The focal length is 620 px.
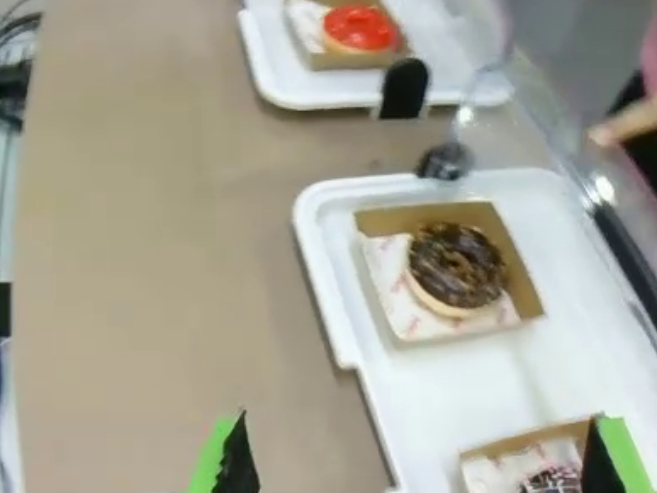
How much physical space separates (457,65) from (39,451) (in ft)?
2.061

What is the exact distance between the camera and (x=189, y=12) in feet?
2.412

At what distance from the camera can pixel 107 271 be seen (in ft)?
1.651

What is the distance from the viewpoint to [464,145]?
0.557m

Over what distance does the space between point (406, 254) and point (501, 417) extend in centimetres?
16.9

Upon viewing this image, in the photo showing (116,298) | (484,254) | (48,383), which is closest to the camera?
(48,383)

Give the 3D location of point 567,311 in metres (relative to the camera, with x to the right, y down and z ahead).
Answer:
(0.223, 0.061, 0.544)

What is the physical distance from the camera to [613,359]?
1.707ft

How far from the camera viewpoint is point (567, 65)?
2.474 meters

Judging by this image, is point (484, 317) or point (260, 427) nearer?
point (260, 427)

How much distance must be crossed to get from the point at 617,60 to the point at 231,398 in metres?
2.767

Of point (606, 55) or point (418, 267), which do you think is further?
point (606, 55)

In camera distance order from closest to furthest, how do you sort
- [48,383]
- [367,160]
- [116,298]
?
[48,383] < [116,298] < [367,160]

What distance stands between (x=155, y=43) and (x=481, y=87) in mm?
409

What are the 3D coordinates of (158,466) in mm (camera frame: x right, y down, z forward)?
(-126, 157, 416)

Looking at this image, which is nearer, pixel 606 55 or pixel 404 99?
pixel 404 99

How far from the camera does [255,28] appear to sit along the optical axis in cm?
69.2

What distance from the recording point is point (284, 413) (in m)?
0.455

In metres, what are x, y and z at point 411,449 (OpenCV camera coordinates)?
(0.060, 0.152, 0.441)

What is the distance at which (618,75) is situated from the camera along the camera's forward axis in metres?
2.513

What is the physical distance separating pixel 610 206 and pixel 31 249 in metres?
0.465

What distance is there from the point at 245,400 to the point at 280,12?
50.9 cm

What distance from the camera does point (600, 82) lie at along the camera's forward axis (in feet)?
8.036
